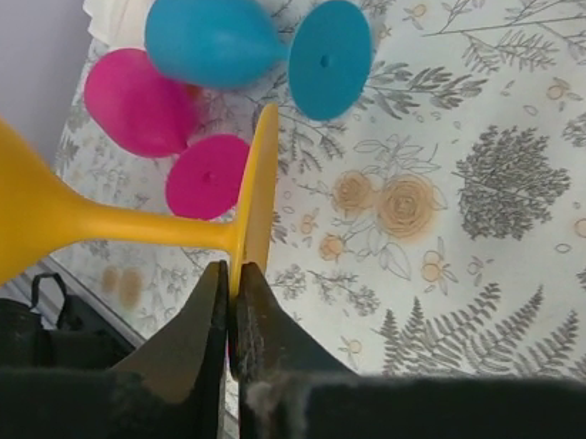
Which of the surface at (549, 368) and the surface at (3, 36) is at the greater distance from the camera?
(A) the surface at (549, 368) (B) the surface at (3, 36)
B
Work out which of the surface at (76, 315) and the surface at (384, 174) is closer to the camera.
(A) the surface at (384, 174) (B) the surface at (76, 315)
A
closer one? the surface at (437, 110) / the surface at (17, 104)
(A) the surface at (17, 104) (B) the surface at (437, 110)
B
Distance of the surface at (43, 99) from the lens?
(A) 70 centimetres (B) 130 centimetres (C) 20 centimetres (D) 37 centimetres
A
Can you measure the surface at (384, 174) to the surface at (437, 110)?
(A) 10 centimetres (B) 5 centimetres (C) 2 centimetres
B
